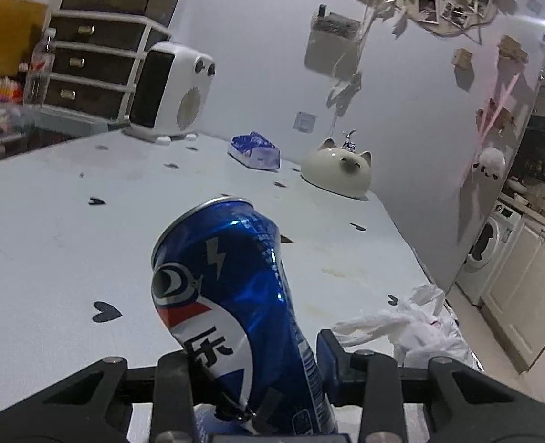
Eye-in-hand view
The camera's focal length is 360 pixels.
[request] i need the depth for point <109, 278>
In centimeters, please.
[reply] About 29cm.
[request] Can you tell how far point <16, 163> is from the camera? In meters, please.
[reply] About 0.45m.
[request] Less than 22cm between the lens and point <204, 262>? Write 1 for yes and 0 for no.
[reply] 1
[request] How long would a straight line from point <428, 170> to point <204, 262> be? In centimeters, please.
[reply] About 106cm.
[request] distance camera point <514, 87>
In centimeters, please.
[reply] About 89cm.
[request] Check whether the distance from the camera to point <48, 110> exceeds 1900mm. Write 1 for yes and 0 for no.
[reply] 0
